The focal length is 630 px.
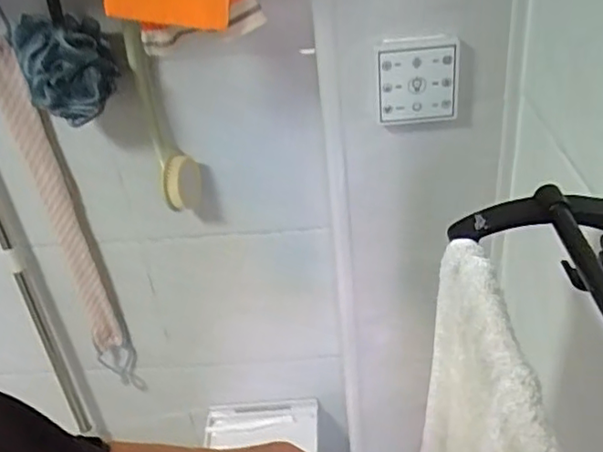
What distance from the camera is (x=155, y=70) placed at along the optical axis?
0.85 m

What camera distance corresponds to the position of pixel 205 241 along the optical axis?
1.03 m

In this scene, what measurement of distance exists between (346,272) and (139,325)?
0.49 metres

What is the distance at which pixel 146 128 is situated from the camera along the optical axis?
88.5 cm

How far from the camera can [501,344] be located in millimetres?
357

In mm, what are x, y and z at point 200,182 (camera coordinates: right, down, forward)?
(-153, -66, 952)

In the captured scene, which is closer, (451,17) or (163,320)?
(451,17)

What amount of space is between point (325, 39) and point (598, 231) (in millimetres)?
357

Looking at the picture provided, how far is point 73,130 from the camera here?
2.937 feet

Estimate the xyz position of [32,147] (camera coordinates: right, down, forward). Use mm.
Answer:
(-386, -113, 905)

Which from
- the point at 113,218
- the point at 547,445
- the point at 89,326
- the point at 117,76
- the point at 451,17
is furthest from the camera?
the point at 89,326

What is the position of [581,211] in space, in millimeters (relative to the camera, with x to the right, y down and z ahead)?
(196, -10, 438)

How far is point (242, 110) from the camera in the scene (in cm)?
88.8

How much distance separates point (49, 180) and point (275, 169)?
33.7 centimetres

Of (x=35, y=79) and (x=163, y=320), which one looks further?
(x=163, y=320)

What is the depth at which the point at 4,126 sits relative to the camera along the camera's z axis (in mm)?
877

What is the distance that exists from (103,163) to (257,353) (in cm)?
47.6

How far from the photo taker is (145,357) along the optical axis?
3.817 ft

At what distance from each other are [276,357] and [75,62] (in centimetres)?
66.6

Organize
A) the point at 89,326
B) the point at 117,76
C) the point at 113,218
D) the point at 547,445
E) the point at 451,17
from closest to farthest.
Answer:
the point at 547,445, the point at 451,17, the point at 117,76, the point at 113,218, the point at 89,326

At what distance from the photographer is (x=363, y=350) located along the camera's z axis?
2.804 ft

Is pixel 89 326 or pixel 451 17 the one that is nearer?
pixel 451 17

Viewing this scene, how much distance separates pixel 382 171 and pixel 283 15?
8.44 inches
